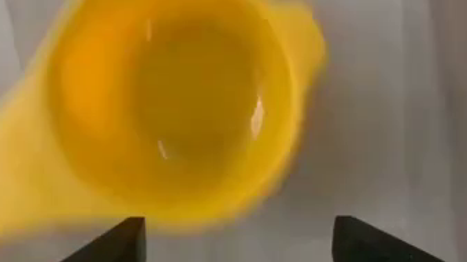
> how much left or right till im lined up with the round yellow plastic measuring cup located at x=154, y=102
A rough figure will do.
Left by 27 mm
> If I want the jaws centered on the round yellow plastic measuring cup located at x=154, y=102 vertically in the wrist view, how far up or down do I go? A rough figure will do.
Up by 23 mm
> how far is the round yellow plastic measuring cup located at x=154, y=102 in front of gripper along the direction its pointing
A rough figure will do.
About 49 mm
